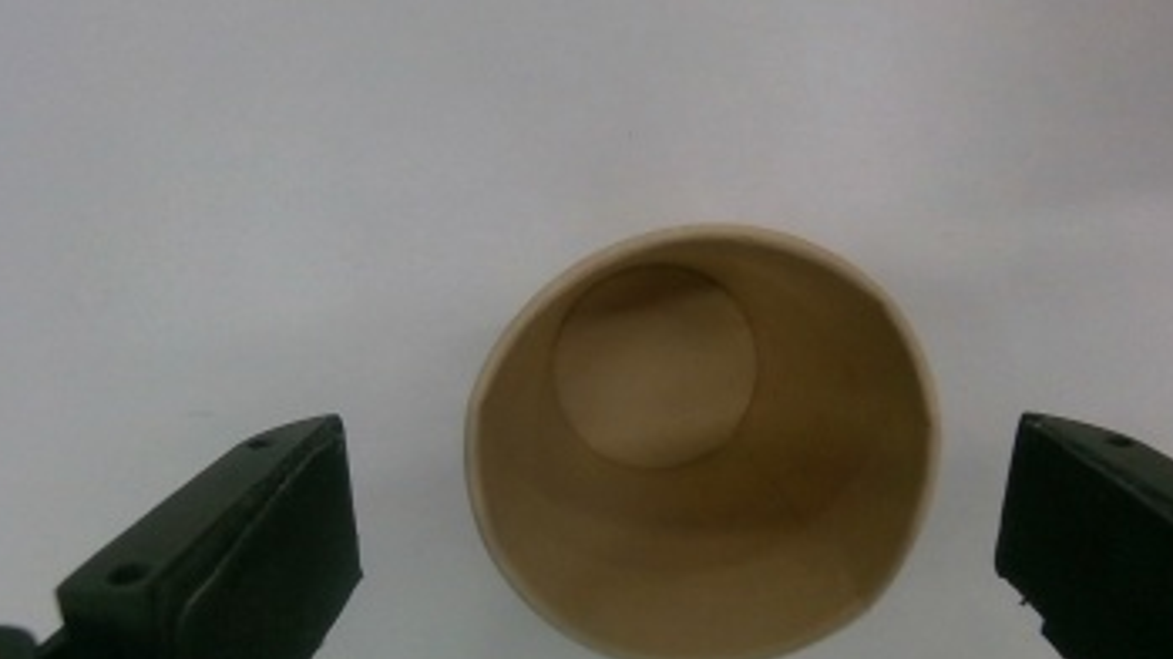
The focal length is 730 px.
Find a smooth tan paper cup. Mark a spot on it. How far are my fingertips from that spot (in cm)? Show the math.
Where the fingertips would meet: at (667, 449), depth ≈ 11.4 cm
Smooth tan paper cup: at (700, 418), depth ≈ 19.1 cm
Forward = object depth − fingertip depth = 19.1 − 11.4 = 7.7 cm
Right of the fingertips ≈ 1.5 cm
Down from the fingertips ≈ -0.3 cm
Straight-line distance = √(forward² + right² + down²) = √(7.7² + 1.5² + (-0.3)²) = 7.9 cm
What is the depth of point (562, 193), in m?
0.178
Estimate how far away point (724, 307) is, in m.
0.184
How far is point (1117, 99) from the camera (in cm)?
17.9
